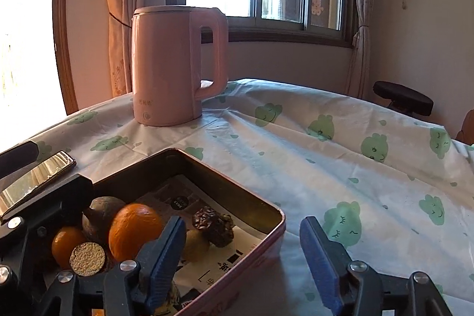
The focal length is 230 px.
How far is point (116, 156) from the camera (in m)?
0.305
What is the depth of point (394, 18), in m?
1.607
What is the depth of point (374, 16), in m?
1.768
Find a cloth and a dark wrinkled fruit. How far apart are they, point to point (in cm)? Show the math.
Cloth: pixel (422, 200), depth ≈ 23.1 cm
Dark wrinkled fruit: pixel (215, 227), depth ≈ 17.3 cm
Offset across the image ≈ 26.0 cm
Depth offset = 23.1 − 17.3 = 5.8 cm
Distance = √(offset across the image² + depth offset²) = √(26.0² + 5.8²) = 26.6 cm
